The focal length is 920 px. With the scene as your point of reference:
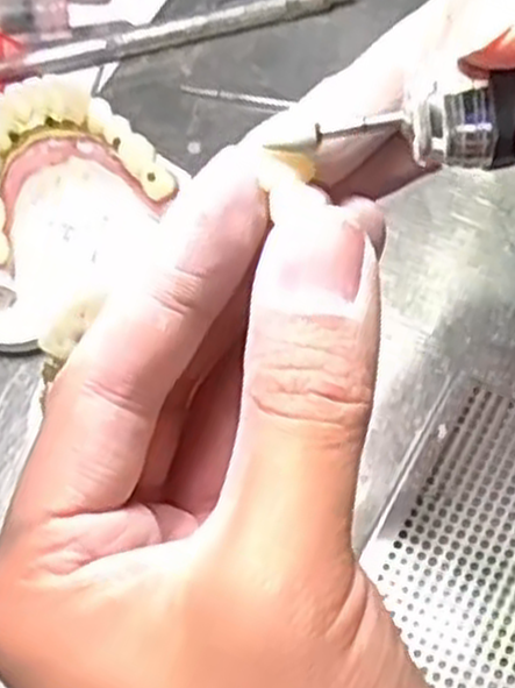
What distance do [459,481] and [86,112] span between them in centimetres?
15.1

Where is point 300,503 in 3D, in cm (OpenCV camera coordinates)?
(0.6, 2.4, 13.5)

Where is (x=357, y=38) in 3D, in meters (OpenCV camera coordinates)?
(0.035, -0.103, 0.339)

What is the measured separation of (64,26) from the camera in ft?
1.121

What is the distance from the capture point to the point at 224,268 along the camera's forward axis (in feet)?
0.500

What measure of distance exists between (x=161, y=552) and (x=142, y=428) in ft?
0.069

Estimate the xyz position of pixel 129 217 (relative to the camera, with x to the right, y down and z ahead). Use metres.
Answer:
(-0.038, -0.037, 0.288)

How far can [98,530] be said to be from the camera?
0.498 feet

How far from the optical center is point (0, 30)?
33.6 centimetres

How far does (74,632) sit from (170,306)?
54mm

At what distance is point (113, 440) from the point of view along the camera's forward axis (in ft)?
0.501

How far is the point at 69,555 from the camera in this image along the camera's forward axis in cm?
14.9

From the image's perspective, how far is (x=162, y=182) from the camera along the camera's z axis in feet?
0.911

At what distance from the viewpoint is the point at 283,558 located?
0.130 metres

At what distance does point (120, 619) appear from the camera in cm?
14.1

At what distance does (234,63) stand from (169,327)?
0.201 meters
